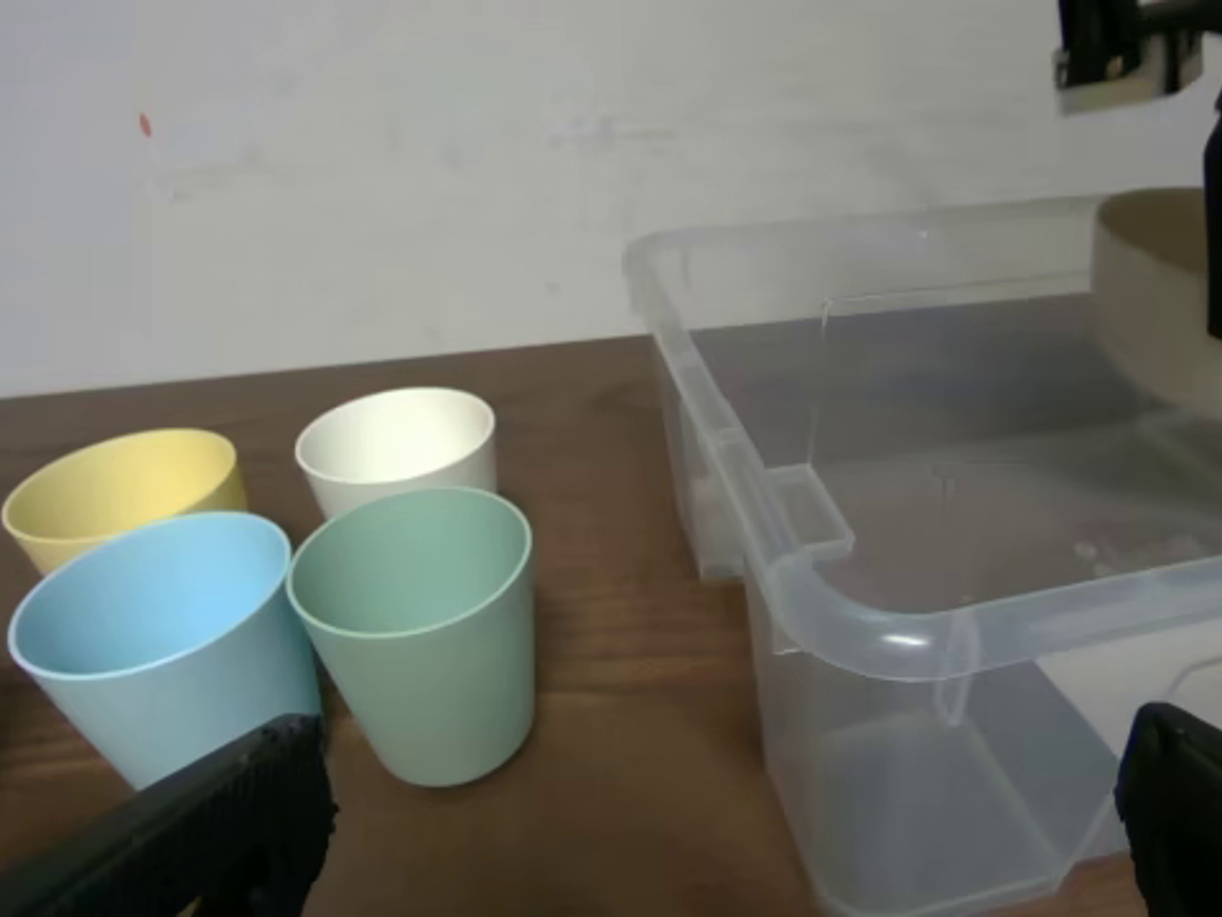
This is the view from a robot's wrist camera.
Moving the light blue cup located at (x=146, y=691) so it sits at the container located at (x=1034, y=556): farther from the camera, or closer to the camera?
farther
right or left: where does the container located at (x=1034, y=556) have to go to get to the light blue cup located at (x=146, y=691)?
left
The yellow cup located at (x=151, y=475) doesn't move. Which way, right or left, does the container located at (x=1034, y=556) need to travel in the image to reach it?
left
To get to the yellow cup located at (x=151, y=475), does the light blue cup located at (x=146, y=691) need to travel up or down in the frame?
up
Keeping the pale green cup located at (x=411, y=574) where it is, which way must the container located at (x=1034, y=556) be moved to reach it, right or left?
left
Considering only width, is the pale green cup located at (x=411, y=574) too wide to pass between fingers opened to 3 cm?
Yes
